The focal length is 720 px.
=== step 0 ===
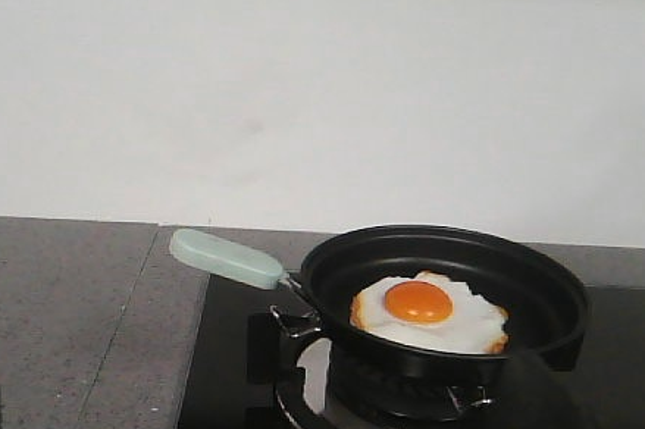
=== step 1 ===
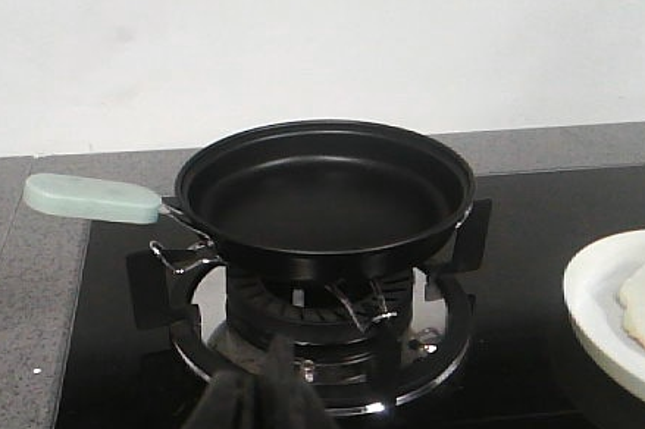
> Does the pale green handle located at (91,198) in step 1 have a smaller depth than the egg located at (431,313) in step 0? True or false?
True.
